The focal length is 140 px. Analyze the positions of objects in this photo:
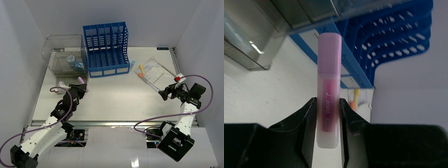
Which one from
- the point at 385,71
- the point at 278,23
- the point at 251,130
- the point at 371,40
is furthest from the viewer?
the point at 385,71

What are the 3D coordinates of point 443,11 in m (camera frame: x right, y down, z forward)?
(0.404, -0.273, 0.503)

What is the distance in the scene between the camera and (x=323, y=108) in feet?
0.457

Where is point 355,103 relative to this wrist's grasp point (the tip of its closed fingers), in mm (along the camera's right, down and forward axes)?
(109, 69, 487)

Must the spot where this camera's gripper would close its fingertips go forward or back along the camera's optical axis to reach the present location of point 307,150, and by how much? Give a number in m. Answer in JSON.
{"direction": "back", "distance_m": 0.060}

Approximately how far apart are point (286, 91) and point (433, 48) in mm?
678

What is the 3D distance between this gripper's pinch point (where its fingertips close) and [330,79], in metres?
0.026

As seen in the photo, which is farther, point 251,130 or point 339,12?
point 339,12

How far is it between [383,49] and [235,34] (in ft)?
1.356

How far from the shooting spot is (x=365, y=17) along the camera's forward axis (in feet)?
1.220

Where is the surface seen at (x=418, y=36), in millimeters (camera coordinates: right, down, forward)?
(252, -146, 404)

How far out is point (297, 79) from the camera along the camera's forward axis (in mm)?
354

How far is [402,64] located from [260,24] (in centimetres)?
73.1

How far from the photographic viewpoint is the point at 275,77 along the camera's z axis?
0.299m

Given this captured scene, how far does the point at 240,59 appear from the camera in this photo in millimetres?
218

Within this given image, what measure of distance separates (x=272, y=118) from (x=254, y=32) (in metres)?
0.177

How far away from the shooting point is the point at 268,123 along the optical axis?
0.284m

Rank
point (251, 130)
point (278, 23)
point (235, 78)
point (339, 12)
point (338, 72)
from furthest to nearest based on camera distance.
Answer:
point (278, 23)
point (235, 78)
point (339, 12)
point (338, 72)
point (251, 130)

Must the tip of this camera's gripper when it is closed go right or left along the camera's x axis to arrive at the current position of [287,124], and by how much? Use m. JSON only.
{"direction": "left", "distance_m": 0.021}

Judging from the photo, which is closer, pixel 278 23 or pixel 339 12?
pixel 339 12

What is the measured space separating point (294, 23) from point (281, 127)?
232mm

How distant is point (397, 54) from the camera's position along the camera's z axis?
0.478 metres

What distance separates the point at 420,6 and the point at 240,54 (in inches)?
16.03

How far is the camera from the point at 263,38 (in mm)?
275

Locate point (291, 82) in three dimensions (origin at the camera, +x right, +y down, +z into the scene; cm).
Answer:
(-10.3, -0.8, 33.9)

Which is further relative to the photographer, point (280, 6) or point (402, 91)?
point (402, 91)

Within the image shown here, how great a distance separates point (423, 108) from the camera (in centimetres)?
82.1
